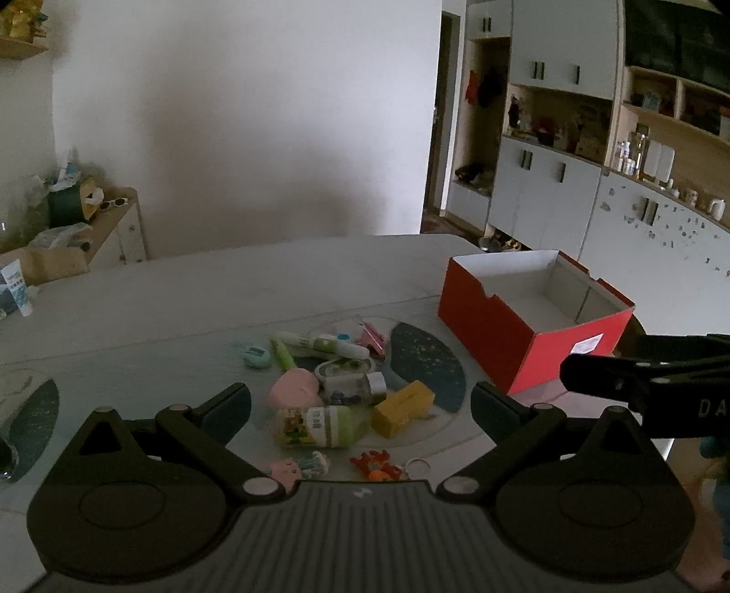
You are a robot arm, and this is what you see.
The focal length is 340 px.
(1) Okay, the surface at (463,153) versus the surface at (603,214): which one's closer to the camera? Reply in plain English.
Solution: Between the surface at (463,153) and the surface at (603,214), the lens is nearest to the surface at (603,214).
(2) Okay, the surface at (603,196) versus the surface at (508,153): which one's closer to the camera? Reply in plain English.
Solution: Between the surface at (603,196) and the surface at (508,153), the lens is nearest to the surface at (603,196).
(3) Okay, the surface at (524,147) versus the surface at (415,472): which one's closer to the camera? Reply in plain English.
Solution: Between the surface at (524,147) and the surface at (415,472), the lens is nearest to the surface at (415,472).
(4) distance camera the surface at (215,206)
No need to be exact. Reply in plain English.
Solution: The surface at (215,206) is at a depth of 1.2 meters.
